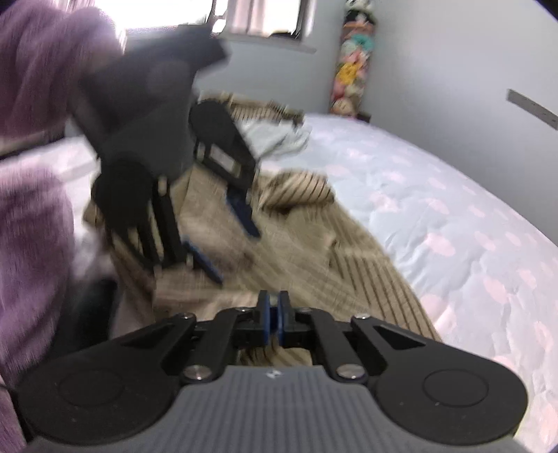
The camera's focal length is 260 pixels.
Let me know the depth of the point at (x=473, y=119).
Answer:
1001 millimeters
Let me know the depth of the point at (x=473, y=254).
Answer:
395 millimeters
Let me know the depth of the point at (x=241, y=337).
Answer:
84 millimeters
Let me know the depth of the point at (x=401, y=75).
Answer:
1298 millimeters
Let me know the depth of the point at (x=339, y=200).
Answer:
448 millimeters
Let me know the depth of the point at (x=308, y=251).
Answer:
288 millimeters
